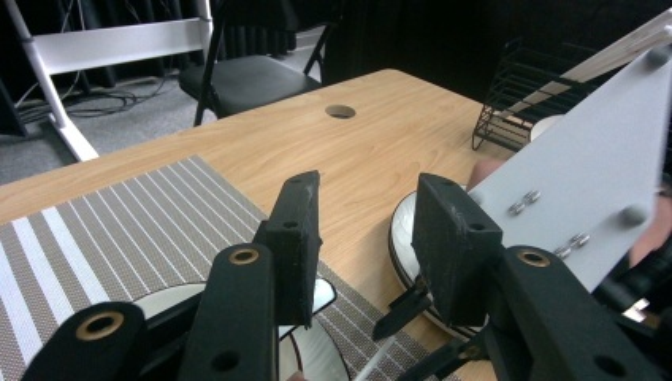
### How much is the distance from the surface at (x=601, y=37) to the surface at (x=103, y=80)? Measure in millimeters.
Close to 2203 millimeters.

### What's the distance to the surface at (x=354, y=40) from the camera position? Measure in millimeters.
I'd say 1534 millimeters.

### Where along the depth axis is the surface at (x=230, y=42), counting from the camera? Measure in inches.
Estimated at 87 inches.

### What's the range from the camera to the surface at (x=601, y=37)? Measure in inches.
It's 43 inches away.

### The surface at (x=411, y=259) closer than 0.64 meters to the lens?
Yes

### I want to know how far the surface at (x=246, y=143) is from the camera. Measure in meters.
Somewhere near 0.46 meters.

